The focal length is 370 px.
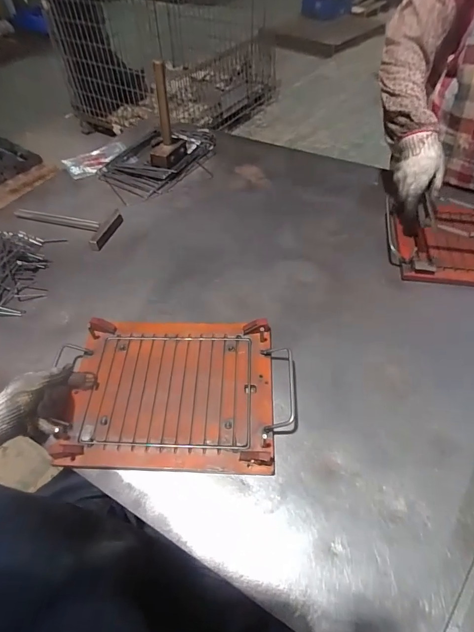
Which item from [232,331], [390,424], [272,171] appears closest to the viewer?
[390,424]

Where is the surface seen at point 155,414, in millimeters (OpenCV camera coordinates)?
(-120, 146, 525)

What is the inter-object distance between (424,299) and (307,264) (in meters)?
0.22

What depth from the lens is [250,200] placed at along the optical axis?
903 millimetres

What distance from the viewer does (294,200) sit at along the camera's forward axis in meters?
0.89

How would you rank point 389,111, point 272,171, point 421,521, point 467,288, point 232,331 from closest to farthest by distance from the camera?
point 421,521 → point 232,331 → point 467,288 → point 389,111 → point 272,171

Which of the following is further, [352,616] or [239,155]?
[239,155]

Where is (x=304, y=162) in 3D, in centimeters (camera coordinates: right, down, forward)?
(17.5, -40.0, 100.3)

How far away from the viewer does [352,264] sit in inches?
29.72

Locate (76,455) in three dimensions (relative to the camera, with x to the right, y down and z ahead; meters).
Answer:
(-0.223, 0.195, 0.486)

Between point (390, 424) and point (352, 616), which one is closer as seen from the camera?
point (352, 616)

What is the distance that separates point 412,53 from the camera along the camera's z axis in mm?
742

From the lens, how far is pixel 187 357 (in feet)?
1.93

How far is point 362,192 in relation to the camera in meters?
0.90

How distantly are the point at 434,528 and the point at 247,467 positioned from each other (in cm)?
23.0

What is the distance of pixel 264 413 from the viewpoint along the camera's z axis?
52.5 centimetres

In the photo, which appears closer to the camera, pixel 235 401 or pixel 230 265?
pixel 235 401

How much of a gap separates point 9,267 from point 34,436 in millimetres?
385

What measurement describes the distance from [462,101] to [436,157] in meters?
0.17

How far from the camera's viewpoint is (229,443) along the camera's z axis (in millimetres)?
495

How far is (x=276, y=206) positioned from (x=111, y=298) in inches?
17.36

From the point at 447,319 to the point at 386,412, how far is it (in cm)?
21.2

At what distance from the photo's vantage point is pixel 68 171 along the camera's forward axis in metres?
1.01
